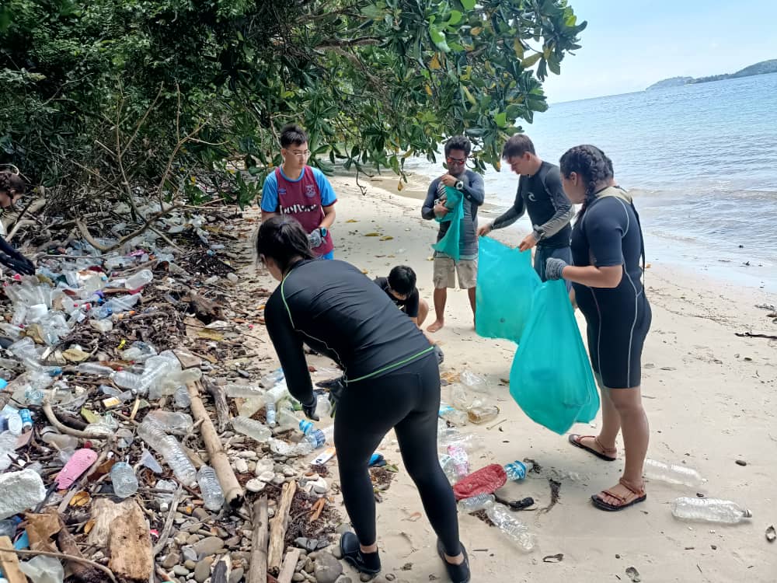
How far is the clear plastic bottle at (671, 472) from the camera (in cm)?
305.9
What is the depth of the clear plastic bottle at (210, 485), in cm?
282.8
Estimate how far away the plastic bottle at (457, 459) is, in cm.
317.6
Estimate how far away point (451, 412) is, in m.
3.645
